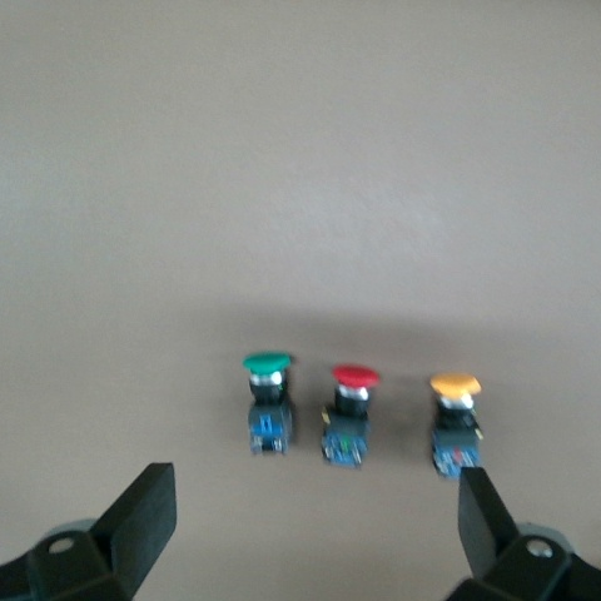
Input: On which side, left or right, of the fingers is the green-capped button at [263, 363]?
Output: left
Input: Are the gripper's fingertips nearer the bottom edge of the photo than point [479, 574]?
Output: no
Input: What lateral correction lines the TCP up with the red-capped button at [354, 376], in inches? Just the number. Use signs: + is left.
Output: -0.5
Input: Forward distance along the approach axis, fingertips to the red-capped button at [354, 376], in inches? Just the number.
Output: 9.2
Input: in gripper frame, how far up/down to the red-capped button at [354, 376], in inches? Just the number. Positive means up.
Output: -1.1
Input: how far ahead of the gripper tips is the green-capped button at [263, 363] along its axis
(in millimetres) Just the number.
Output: 225
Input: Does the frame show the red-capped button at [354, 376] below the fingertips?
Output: no
